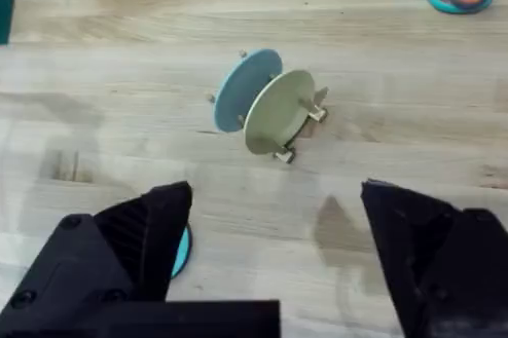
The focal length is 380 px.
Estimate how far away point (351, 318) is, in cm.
44.7
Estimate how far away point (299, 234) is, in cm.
47.9
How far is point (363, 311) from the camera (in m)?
0.45
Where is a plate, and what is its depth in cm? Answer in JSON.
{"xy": [261, 65], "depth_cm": 42.1}
